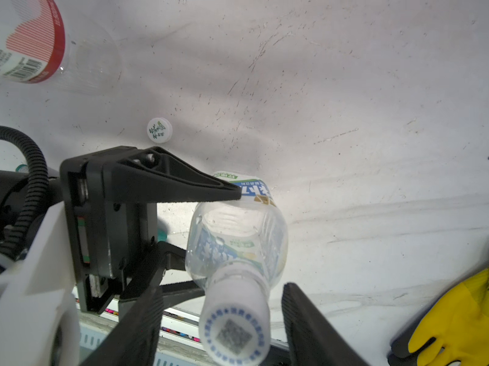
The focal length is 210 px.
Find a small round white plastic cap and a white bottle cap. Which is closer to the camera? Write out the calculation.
Small round white plastic cap: at (235, 333), depth ≈ 8.2 cm
White bottle cap: at (160, 130), depth ≈ 25.9 cm
Comparison: 8.2 < 25.9
Closer: small round white plastic cap
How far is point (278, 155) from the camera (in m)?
0.268
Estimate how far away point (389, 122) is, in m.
0.251
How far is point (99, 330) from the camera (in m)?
0.355
